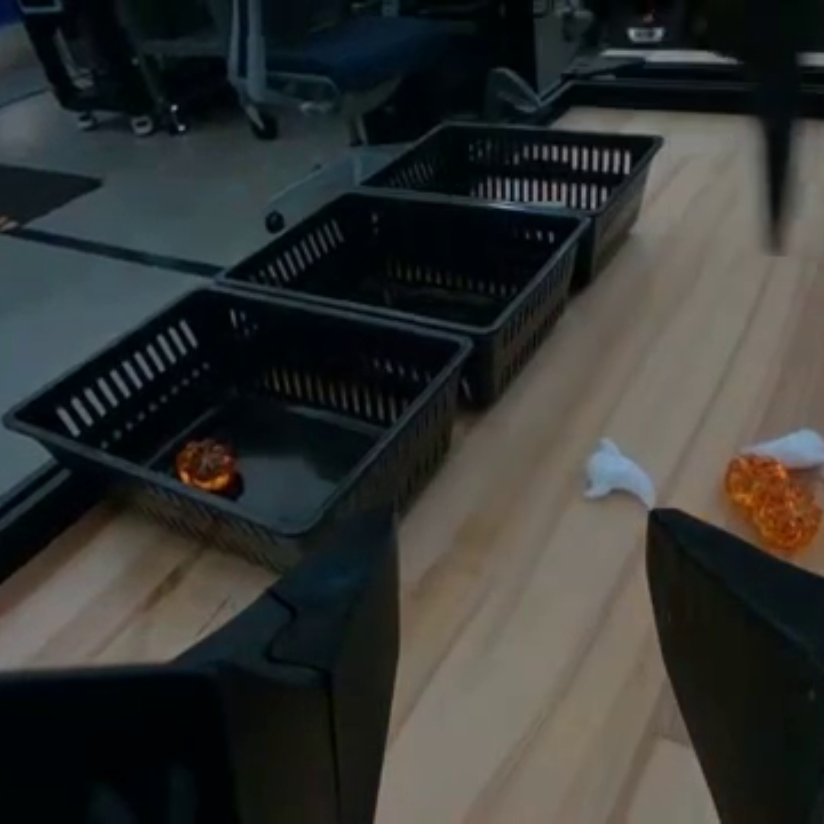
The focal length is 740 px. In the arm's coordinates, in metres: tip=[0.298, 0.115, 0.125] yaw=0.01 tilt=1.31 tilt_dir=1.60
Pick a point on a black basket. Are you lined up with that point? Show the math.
Black basket: pixel (300, 381)
Spot straight below the gripper: below the picture
Offset right in the picture ≈ -0.111 m
Offset up in the picture ≈ 0.219 m
Picture right, in the arm's axes = (cos(yaw), sin(yaw)) = (cos(0.01), sin(0.01)) = (1.000, 0.010)
Picture up, in the arm's axes = (-sin(yaw), cos(yaw)) = (-0.010, 1.000)
Move = offset right * picture right + offset up * picture up = -0.111 * (1.000, 0.010) + 0.219 * (-0.010, 1.000) = (-0.113, 0.218) m
Target = tip + move = (0.298, 0.115) + (-0.113, 0.218) = (0.185, 0.333) m
Length of the move = sqrt((-0.113)^2 + 0.218^2) = 0.246 m
Lined up (within 0.02 m)? 0.246 >= 0.02, so no
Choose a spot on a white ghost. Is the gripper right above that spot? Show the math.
White ghost: pixel (616, 477)
Spot straight below the gripper: below the picture
Offset right in the picture ≈ 0.027 m
Offset up in the picture ≈ 0.144 m
Picture right, in the arm's axes = (cos(yaw), sin(yaw)) = (cos(0.01), sin(0.01)) = (1.000, 0.010)
Picture up, in the arm's axes = (-sin(yaw), cos(yaw)) = (-0.010, 1.000)
Move = offset right * picture right + offset up * picture up = 0.027 * (1.000, 0.010) + 0.144 * (-0.010, 1.000) = (0.026, 0.144) m
Target = tip + move = (0.298, 0.115) + (0.026, 0.144) = (0.324, 0.259) m
Length of the move = sqrt(0.026^2 + 0.144^2) = 0.146 m
Lined up (within 0.02 m)? 0.146 >= 0.02, so no
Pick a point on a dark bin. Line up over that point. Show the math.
Dark bin: pixel (520, 163)
Spot straight below the gripper: below the picture
Offset right in the picture ≈ 0.003 m
Offset up in the picture ≈ 0.410 m
Picture right, in the arm's axes = (cos(yaw), sin(yaw)) = (cos(0.01), sin(0.01)) = (1.000, 0.010)
Picture up, in the arm's axes = (-sin(yaw), cos(yaw)) = (-0.010, 1.000)
Move = offset right * picture right + offset up * picture up = 0.003 * (1.000, 0.010) + 0.410 * (-0.010, 1.000) = (-0.001, 0.410) m
Target = tip + move = (0.298, 0.115) + (-0.001, 0.410) = (0.297, 0.525) m
Length of the move = sqrt((-0.001)^2 + 0.410^2) = 0.410 m
Lined up to begin with (within 0.02 m)? 0.410 >= 0.02, so no
